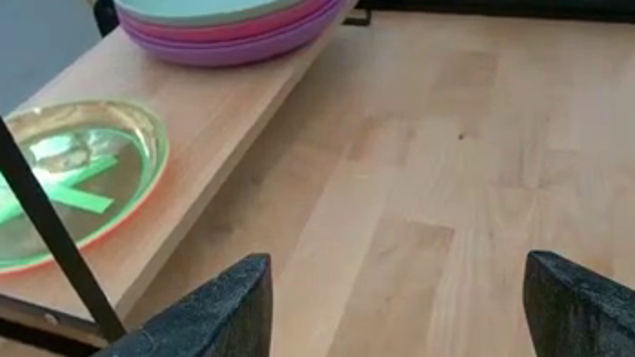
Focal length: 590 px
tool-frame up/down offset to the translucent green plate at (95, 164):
down: 63 mm
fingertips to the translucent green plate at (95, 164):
319 mm
